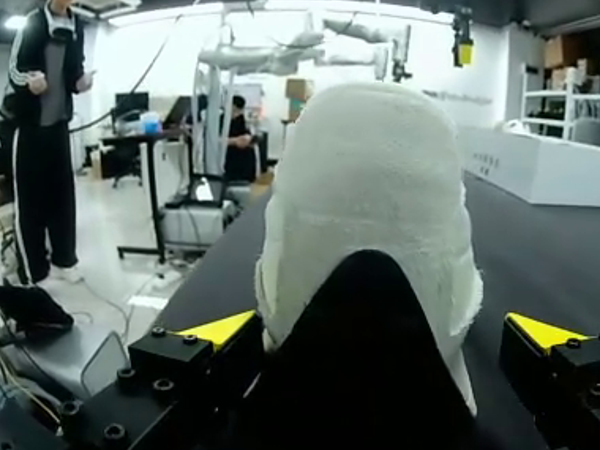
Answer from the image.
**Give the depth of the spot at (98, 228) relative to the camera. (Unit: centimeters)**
About 249.8 centimeters from the camera.

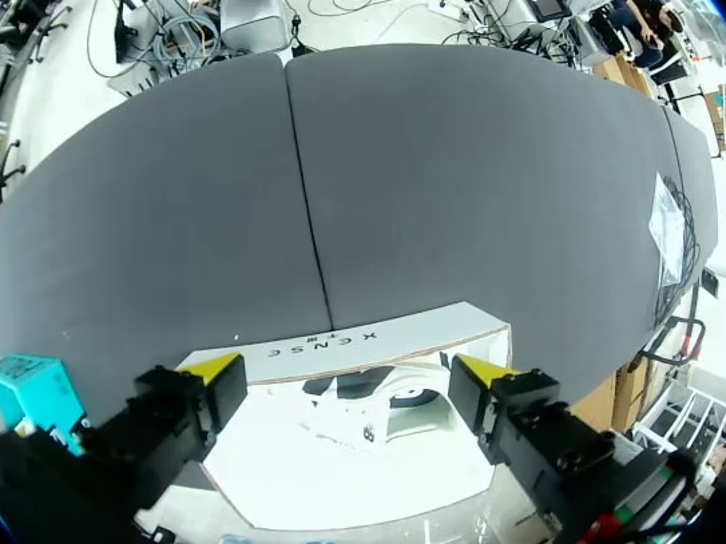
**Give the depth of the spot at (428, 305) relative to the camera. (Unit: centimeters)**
About 35.1 centimeters from the camera.

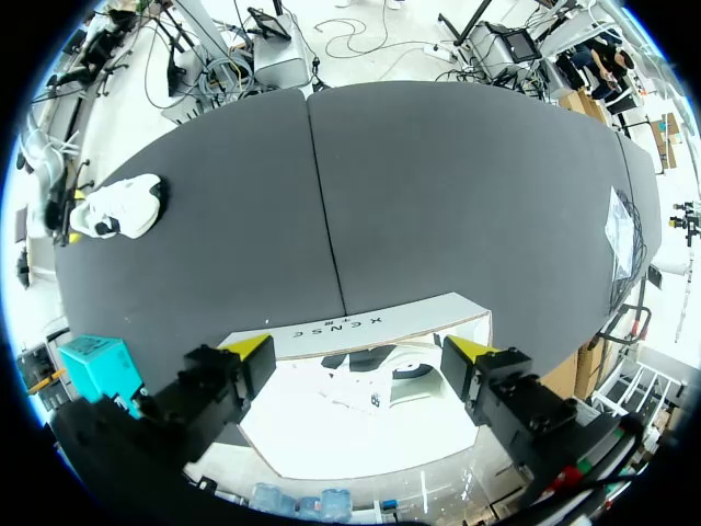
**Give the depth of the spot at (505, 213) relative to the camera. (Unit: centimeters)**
About 33.8 centimeters from the camera.

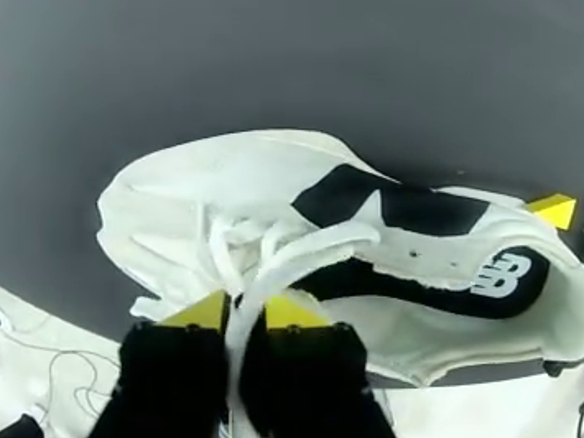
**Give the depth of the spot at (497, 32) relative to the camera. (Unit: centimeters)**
About 19.1 centimeters from the camera.

